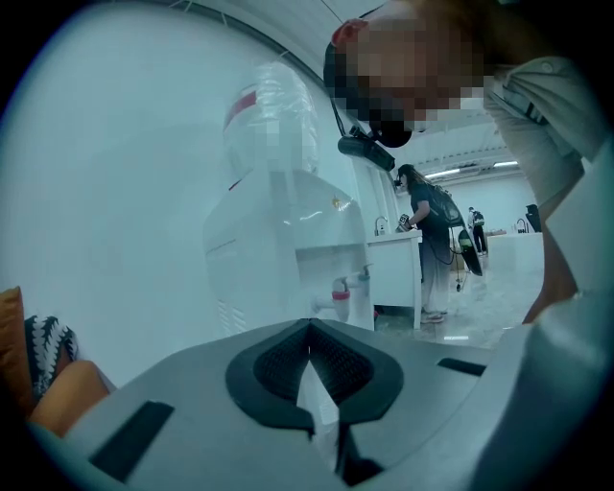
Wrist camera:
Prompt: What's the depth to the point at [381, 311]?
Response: 140.7 cm

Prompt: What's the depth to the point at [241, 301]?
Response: 19.8 cm

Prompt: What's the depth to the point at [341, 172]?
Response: 128.7 cm

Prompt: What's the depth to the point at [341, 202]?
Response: 26.0 cm

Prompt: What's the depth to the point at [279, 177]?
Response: 15.9 cm

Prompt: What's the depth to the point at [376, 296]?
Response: 127.0 cm

